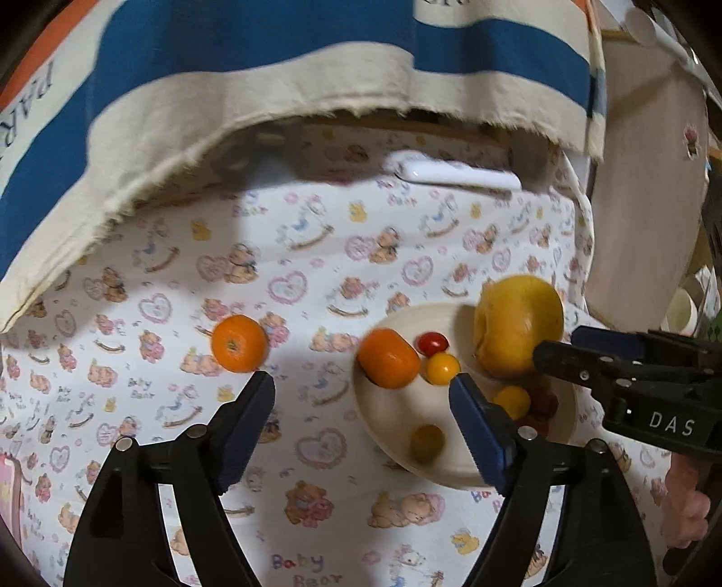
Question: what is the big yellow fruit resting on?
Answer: a pale plate

Question: Distance between the plate located at (387,433) and point (383,173) please
Answer: 238mm

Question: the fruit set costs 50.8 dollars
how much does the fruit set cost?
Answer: 50.8 dollars

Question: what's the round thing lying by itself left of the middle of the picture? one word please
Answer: orange

Question: How far away does the plate located at (387,433) sit from the point where this was shot?
Answer: 172mm

Question: What's the distance from my viewpoint to point (583,321)?
Answer: 333mm

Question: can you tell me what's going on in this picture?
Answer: a black gripper is held over a surface covered in baby bear print cloth, with a plate of fruit and small tomatoes and a striped cloth at the top.

